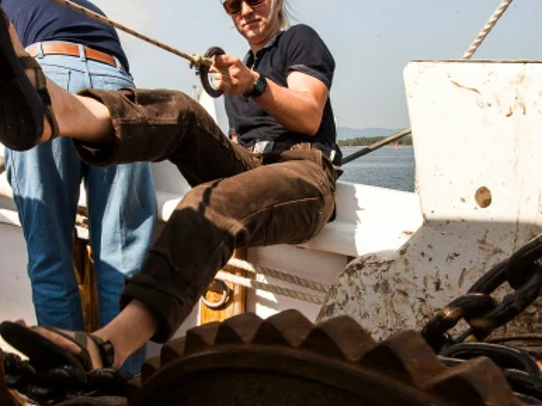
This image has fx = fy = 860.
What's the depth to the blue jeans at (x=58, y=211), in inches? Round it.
The camera is separated from the blue jeans at (x=58, y=211) by 99 inches.

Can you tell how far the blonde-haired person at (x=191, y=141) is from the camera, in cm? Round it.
The distance between the lens and the blonde-haired person at (x=191, y=141) is 221 centimeters.

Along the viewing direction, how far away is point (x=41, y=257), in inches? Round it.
Measured from the camera, point (x=41, y=257) is 99 inches away.

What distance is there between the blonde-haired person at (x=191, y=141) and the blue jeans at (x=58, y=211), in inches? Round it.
distance from the blonde-haired person at (x=191, y=141) to the blue jeans at (x=58, y=211) is roughly 21 inches

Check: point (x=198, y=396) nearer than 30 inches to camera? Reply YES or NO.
NO

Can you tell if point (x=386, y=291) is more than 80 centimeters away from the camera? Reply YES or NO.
YES

